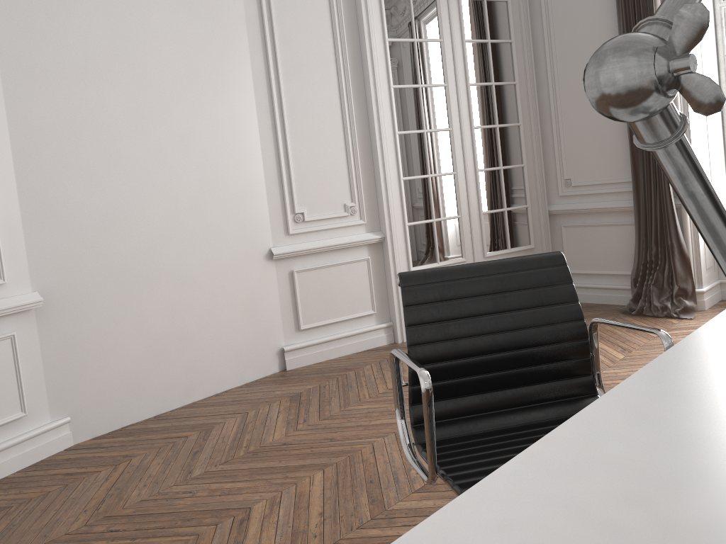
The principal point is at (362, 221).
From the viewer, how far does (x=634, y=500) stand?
76cm

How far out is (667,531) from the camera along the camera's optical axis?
0.69 m

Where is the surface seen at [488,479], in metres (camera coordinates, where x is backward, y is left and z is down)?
(-0.86, -0.17, 0.35)

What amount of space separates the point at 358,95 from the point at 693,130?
2394mm

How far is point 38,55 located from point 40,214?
0.81 m

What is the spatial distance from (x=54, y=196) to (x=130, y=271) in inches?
22.2

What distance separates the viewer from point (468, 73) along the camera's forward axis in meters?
4.81

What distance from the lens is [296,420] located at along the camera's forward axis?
3.22m

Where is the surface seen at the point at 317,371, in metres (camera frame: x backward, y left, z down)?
(-4.04, 0.29, 0.97)

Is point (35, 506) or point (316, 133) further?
point (316, 133)

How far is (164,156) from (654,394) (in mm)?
3098

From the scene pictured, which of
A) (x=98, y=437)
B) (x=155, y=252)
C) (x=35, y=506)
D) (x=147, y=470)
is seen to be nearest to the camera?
(x=35, y=506)

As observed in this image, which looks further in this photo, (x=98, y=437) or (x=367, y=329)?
(x=367, y=329)

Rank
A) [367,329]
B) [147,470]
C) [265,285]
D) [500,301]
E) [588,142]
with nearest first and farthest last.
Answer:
[500,301] < [147,470] < [265,285] < [367,329] < [588,142]

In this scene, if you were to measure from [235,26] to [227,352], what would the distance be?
205cm

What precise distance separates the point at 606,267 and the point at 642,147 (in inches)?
200

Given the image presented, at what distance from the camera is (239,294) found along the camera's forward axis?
394 centimetres

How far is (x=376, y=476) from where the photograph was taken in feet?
8.23

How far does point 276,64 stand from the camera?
4140 millimetres

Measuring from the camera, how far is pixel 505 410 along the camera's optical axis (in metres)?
1.65

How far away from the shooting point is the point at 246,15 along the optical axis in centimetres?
404

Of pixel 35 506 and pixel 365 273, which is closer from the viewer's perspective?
pixel 35 506

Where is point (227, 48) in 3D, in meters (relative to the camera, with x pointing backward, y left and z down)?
(-3.94, 0.85, -1.09)
